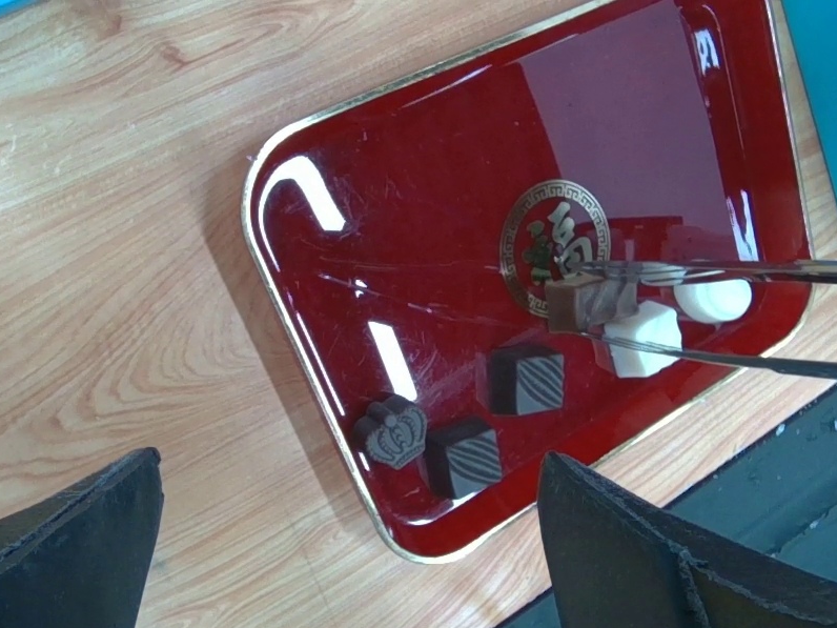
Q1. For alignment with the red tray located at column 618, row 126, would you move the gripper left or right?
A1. Pretty sure it's right.

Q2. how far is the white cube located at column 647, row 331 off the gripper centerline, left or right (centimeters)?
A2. For the white cube located at column 647, row 331: 12.3cm right.

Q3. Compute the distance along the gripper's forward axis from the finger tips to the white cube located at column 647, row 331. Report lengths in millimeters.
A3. 119mm more.

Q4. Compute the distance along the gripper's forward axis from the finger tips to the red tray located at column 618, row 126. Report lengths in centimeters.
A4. 18.0cm or so.

